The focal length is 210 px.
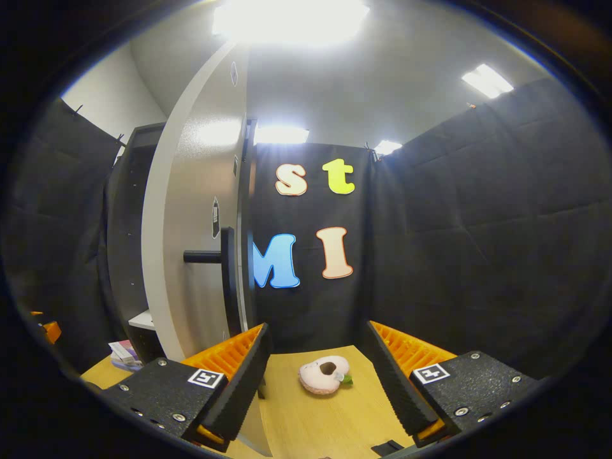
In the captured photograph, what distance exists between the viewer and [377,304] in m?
0.93

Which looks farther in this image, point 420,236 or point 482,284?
point 420,236

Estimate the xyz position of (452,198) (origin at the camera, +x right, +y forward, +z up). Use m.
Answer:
(0.599, 0.671, 0.149)

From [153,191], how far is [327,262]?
3.138 feet

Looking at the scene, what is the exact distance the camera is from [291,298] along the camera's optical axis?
3.010 feet

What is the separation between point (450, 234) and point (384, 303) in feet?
1.61

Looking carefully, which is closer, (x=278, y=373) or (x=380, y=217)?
(x=278, y=373)

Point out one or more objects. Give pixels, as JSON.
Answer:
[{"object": "cabinet door", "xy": [192, 210]}]

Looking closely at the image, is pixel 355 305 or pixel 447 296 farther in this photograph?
pixel 355 305

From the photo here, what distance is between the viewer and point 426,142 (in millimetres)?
820

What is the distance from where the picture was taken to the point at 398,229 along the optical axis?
3.096 feet

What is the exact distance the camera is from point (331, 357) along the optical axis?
0.56m

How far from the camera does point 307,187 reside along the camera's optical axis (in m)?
1.12

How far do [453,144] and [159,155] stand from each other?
1022mm

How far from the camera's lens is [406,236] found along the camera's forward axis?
889 mm

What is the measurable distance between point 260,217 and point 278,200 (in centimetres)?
14.6

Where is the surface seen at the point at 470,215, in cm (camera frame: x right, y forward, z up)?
(61.8, 57.9, 6.6)

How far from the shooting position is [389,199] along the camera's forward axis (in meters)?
1.04
